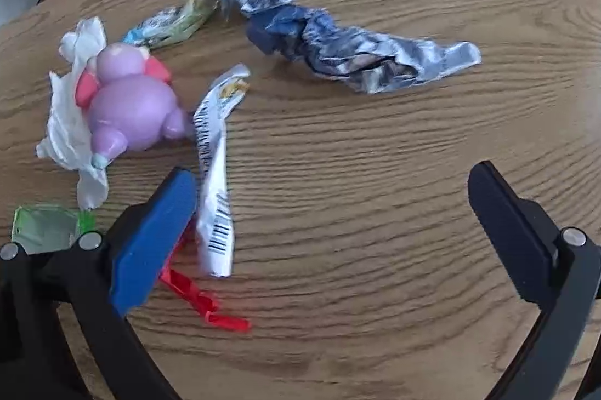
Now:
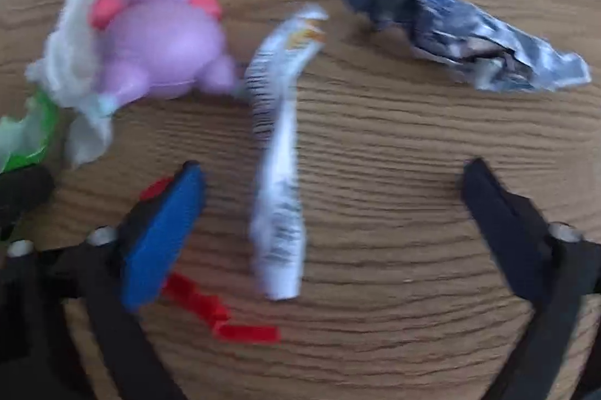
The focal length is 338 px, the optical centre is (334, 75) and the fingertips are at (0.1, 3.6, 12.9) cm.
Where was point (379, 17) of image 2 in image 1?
[288, 53]
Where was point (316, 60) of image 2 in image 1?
[245, 99]
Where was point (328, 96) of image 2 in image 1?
[258, 123]
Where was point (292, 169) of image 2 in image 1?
[225, 183]
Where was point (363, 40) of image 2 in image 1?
[283, 71]
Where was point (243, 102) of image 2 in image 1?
[194, 141]
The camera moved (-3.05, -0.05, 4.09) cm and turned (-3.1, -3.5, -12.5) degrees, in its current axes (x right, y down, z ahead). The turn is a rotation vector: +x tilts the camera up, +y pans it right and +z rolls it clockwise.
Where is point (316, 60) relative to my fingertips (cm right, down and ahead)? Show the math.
In image 1: (245, 99)
Lens distortion: small
With the camera's turn undone = (245, 99) rotated by (3.1, 3.5, 12.5) degrees = (266, 63)
Parallax in x = 266 - 316 = -50 px
Pixels from centre = 266 - 334 = -68 px
Depth = (focal length * move right - pixels from centre * move ahead) / parallax = (338 * (-3.05) - (-68) * 4.09) / (-50) = (-1030.9 - (-278.12)) / (-50) = -752.78 / (-50) = 15.1 cm
Right of the camera = (x - centre x) * depth / focal length = (316 - 334) * 15.1 / 338 = -0.8 cm
Down from the camera = (y - centre y) * depth / focal length = (60 - 75) * 15.1 / 338 = -0.7 cm
From the fingertips = (right, down, depth) - fingertips = (-0.8, -0.7, 15.1) - (0.1, 3.6, 12.9) = (-0.9, -4.3, 2.2) cm
Would the fingertips close on that exact spot? no
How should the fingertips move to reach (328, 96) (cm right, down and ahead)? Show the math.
In image 1: (258, 123)
Lens distortion: small
With the camera's turn undone = (258, 123) rotated by (3.1, 3.5, 12.5) degrees = (273, 89)
Parallax in x = 273 - 328 = -55 px
Pixels from centre = 273 - 334 = -61 px
Depth = (focal length * move right - pixels from centre * move ahead) / parallax = (338 * (-3.05) - (-61) * 4.09) / (-55) = (-1030.9 - (-249.49)) / (-55) = -781.41 / (-55) = 14.2 cm
Right of the camera = (x - centre x) * depth / focal length = (328 - 334) * 14.2 / 338 = -0.3 cm
Down from the camera = (y - centre y) * depth / focal length = (96 - 75) * 14.2 / 338 = 0.9 cm
From the fingertips = (right, down, depth) - fingertips = (-0.3, 0.9, 14.2) - (0.1, 3.6, 12.9) = (-0.4, -2.7, 1.3) cm
Would the fingertips close on that exact spot? no
